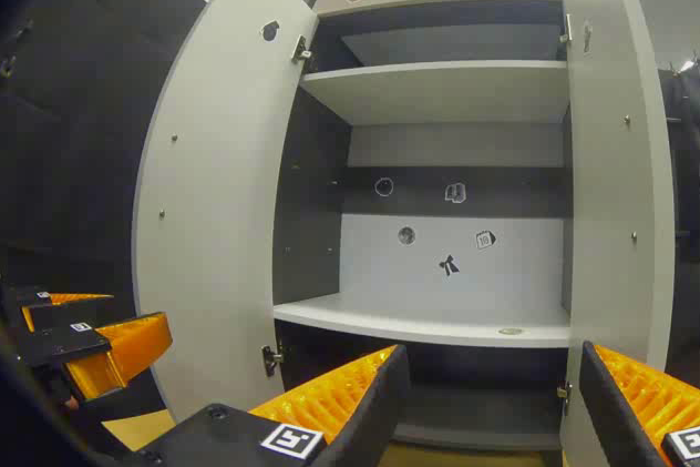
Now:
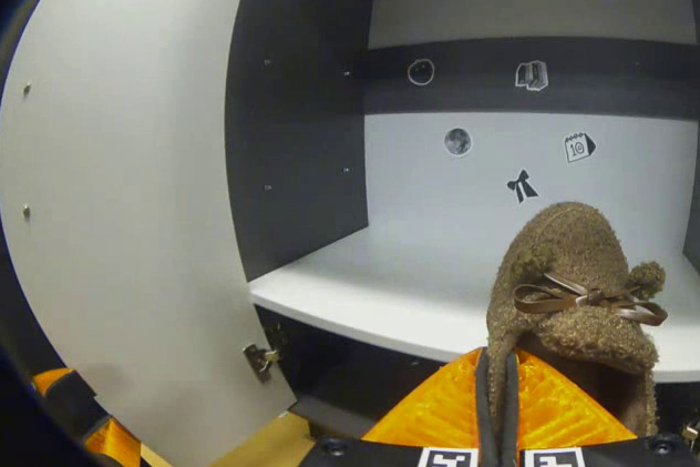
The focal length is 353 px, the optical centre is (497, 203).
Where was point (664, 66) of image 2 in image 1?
[540, 183]
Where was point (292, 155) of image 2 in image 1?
[302, 231]
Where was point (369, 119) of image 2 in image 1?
[345, 217]
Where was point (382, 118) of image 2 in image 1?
[355, 216]
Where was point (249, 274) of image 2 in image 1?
[274, 299]
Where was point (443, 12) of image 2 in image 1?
[401, 146]
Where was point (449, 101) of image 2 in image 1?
[401, 208]
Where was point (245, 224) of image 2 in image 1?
[276, 266]
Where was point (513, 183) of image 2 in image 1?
[443, 263]
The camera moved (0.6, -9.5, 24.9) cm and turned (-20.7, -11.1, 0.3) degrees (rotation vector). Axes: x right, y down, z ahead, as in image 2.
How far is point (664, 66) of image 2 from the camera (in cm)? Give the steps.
Match in image 1: (540, 183)
Lens distortion: too large to triangulate
Estimated depth ≈ 40.1 cm
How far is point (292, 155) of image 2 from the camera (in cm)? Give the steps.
Match in image 1: (302, 231)
Lens distortion: too large to triangulate
Estimated depth ≈ 37.3 cm
